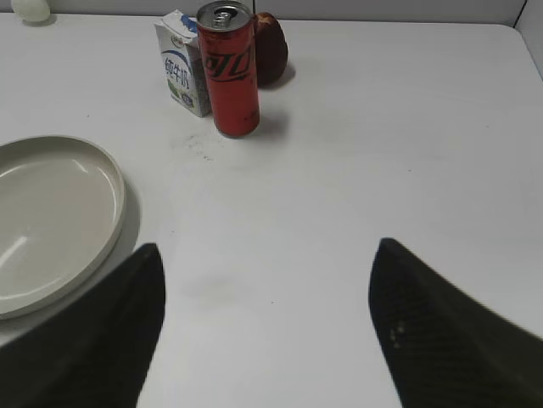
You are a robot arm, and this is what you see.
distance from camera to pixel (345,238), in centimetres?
40.6
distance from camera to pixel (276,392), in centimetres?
32.6
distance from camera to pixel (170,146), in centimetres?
49.3
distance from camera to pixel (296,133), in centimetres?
49.7
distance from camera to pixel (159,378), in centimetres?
33.7
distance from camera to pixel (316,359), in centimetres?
33.9
